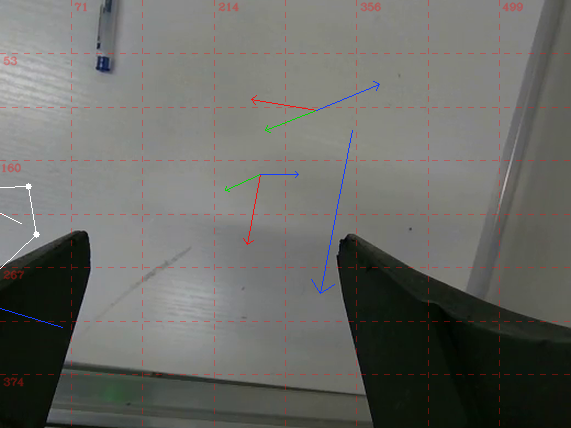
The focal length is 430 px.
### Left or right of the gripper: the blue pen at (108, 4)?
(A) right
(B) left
B

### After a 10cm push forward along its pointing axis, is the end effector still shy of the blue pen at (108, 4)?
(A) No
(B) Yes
B

